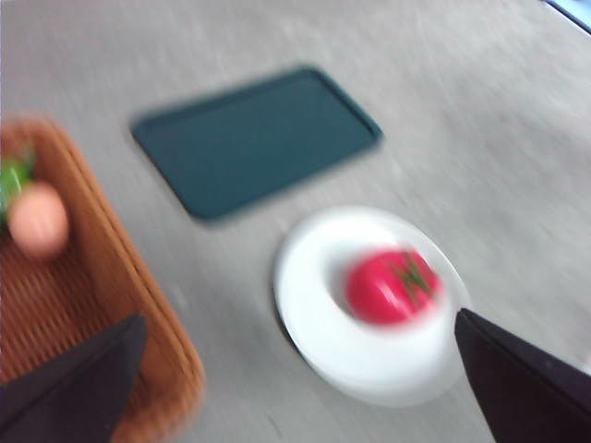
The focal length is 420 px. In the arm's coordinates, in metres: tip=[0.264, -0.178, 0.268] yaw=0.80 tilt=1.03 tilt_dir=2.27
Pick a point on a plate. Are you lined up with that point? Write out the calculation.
Plate: pixel (314, 304)
Spot straight below the gripper: below the picture
Error right in the picture: about 0.049 m
Error up in the picture: about 0.128 m
Picture right, in the arm's axes = (cos(yaw), sin(yaw)) = (cos(0.80), sin(0.80)) = (0.697, 0.717)
Picture up, in the arm's axes = (-sin(yaw), cos(yaw)) = (-0.717, 0.697)
Move = error right * picture right + error up * picture up = 0.049 * (0.697, 0.717) + 0.128 * (-0.717, 0.697) = (-0.058, 0.124) m
Target = tip + move = (0.264, -0.178) + (-0.058, 0.124) = (0.206, -0.054) m
Length of the move = sqrt((-0.058)^2 + 0.124^2) = 0.137 m
Lined up (within 0.02 m)? 0.137 >= 0.02, so no
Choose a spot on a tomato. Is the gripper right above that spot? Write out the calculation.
Tomato: pixel (391, 285)
Spot straight below the gripper: below the picture
Error right in the picture: about 0.106 m
Error up in the picture: about 0.124 m
Picture right, in the arm's axes = (cos(yaw), sin(yaw)) = (cos(0.80), sin(0.80)) = (0.697, 0.717)
Picture up, in the arm's axes = (-sin(yaw), cos(yaw)) = (-0.717, 0.697)
Move = error right * picture right + error up * picture up = 0.106 * (0.697, 0.717) + 0.124 * (-0.717, 0.697) = (-0.015, 0.162) m
Target = tip + move = (0.264, -0.178) + (-0.015, 0.162) = (0.249, -0.016) m
Length of the move = sqrt((-0.015)^2 + 0.162^2) = 0.163 m
Lined up (within 0.02 m)? 0.163 >= 0.02, so no
